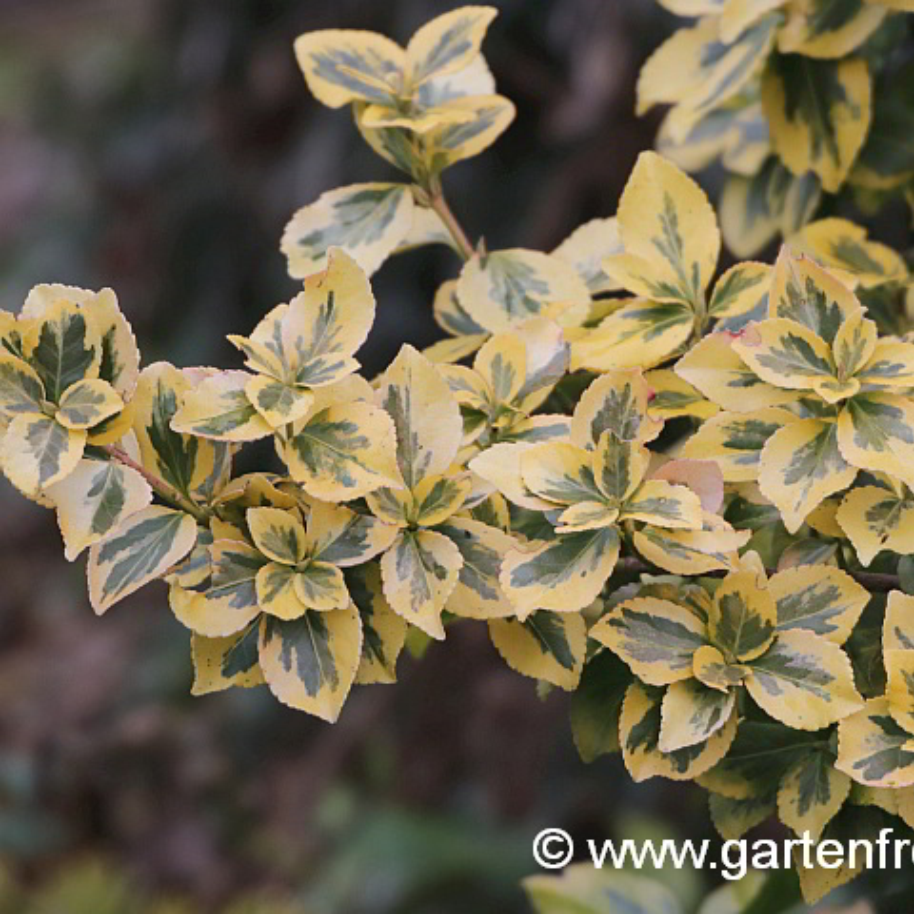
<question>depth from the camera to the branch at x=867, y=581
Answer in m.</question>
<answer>0.452 m</answer>
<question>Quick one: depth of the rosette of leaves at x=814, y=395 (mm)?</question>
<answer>428 mm</answer>
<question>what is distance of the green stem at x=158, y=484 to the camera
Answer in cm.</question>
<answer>41.5 cm</answer>
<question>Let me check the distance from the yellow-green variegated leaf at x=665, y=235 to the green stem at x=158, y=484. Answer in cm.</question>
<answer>11.2 cm</answer>
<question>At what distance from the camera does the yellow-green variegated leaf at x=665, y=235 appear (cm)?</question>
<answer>46.9 cm</answer>
